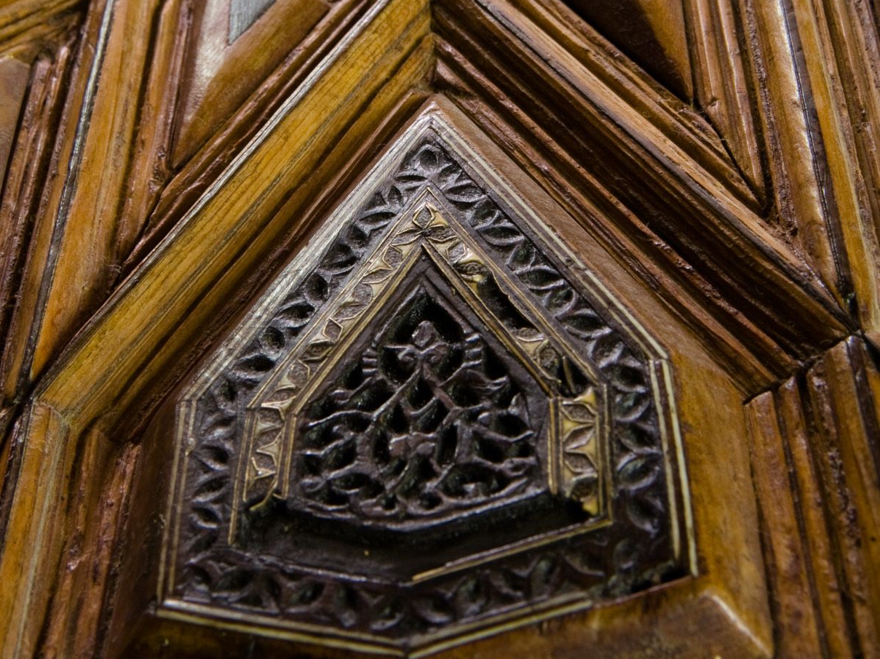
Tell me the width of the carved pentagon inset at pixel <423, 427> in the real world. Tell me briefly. 7.2cm, roughly.
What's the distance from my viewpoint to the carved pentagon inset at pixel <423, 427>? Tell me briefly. 24.2cm.
